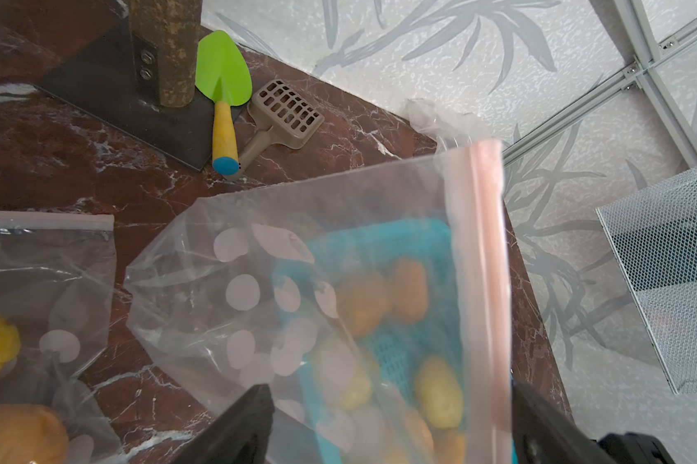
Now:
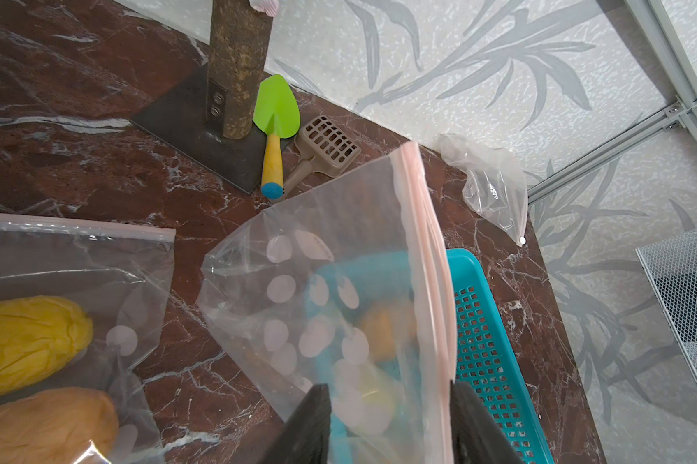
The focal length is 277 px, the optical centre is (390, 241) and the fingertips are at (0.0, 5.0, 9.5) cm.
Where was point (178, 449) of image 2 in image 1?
[146, 452]
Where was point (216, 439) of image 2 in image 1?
[189, 435]
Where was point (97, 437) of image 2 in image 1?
[40, 455]
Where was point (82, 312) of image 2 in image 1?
[2, 319]
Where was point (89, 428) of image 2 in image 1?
[29, 448]
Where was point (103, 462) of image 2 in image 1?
out of view
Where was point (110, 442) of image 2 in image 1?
[58, 458]
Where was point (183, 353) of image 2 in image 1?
[140, 352]
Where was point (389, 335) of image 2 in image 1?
[364, 311]
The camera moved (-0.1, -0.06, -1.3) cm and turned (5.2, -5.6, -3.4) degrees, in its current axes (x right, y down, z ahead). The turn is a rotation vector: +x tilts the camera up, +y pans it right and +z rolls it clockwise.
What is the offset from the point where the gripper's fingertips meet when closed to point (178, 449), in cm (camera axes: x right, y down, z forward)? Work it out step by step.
Match in image 1: (146, 452)
Lens distortion: small, but non-square pixels can throw off triangulation
Depth by eye ≈ 23.9 cm
Right of the camera ≈ -18.3 cm
Down from the camera ≈ 16.9 cm
Offset = (right, down, depth) - fingertips = (-18.3, 16.9, 23.9) - (0.0, 5.0, 9.5) = (-18.3, 11.9, 14.4) cm
Would closing now pinch that exact spot? no
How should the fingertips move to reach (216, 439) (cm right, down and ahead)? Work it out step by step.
Match in image 1: (189, 435)
Lens distortion: small, but non-square pixels can throw off triangulation
Depth by eye ≈ 25.5 cm
Right of the camera ≈ -16.0 cm
Down from the camera ≈ 17.2 cm
Offset = (right, down, depth) - fingertips = (-16.0, 17.2, 25.5) - (0.0, 5.0, 9.5) = (-16.0, 12.2, 16.0) cm
Would closing now pinch that exact spot? no
